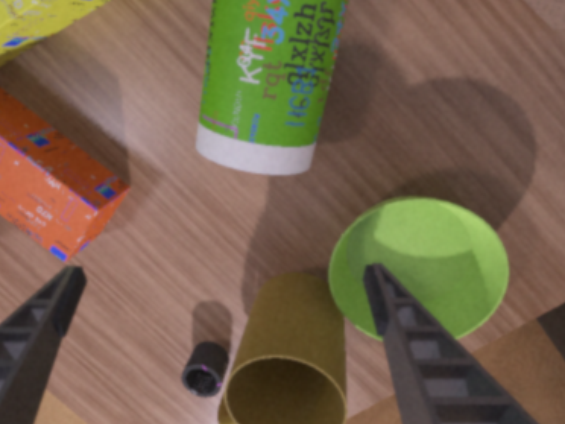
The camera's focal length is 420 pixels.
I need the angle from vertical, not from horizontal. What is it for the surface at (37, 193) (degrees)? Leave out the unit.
90
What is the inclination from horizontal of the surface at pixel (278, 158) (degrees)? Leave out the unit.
31
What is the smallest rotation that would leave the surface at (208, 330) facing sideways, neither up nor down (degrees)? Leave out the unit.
90
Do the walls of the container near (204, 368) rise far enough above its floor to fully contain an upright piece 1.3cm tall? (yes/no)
Yes.
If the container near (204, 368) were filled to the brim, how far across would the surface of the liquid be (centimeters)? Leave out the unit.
2.6
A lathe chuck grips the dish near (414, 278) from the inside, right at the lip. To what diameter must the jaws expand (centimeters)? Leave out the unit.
9.9
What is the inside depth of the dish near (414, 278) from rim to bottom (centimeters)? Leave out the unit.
3.1
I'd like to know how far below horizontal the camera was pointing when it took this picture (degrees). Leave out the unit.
67
